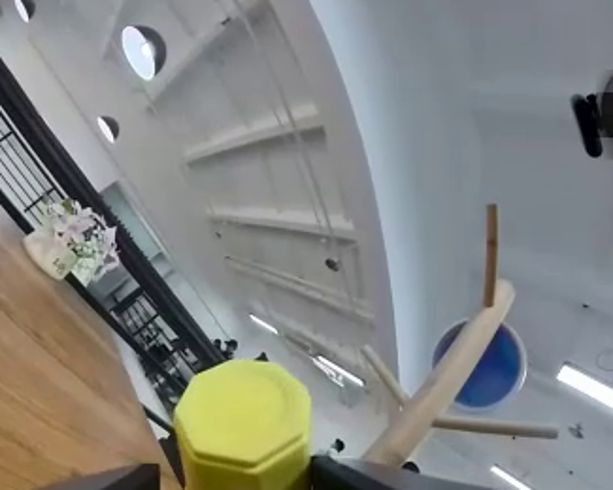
**Question:** The spot at pixel (102, 259) or the spot at pixel (310, 83): which one is farther away from the camera?
1. the spot at pixel (310, 83) 2. the spot at pixel (102, 259)
**Answer:** 1

**Question:** Out of the spot at pixel (244, 285) and the spot at pixel (447, 174), which one is the farther away?
1. the spot at pixel (447, 174) 2. the spot at pixel (244, 285)
**Answer:** 2

**Question:** Estimate depth: the spot at pixel (300, 270).
1. 16.06 m 2. 11.31 m 3. 5.61 m 4. 7.96 m
**Answer:** 3

**Question:** Please report the distance between the lens and the spot at pixel (266, 342).
1. 2.84 m 2. 6.59 m 3. 4.33 m 4. 1.87 m
**Answer:** 2

